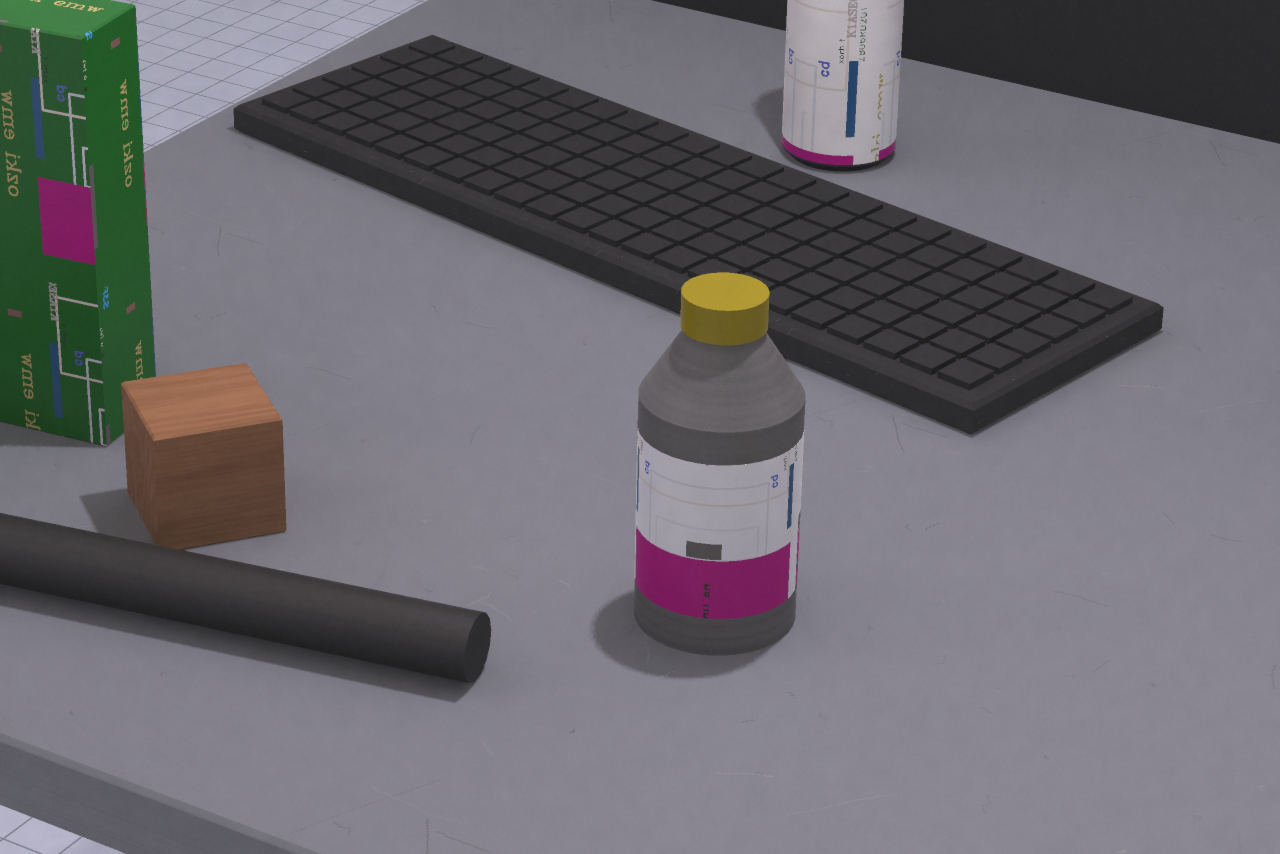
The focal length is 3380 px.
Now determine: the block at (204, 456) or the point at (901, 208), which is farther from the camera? The point at (901, 208)
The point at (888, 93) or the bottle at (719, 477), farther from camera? The point at (888, 93)
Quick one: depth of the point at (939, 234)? 1.46m
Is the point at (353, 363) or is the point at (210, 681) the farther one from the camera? The point at (353, 363)
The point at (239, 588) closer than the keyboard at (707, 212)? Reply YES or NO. YES
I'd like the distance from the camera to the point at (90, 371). 1.29m
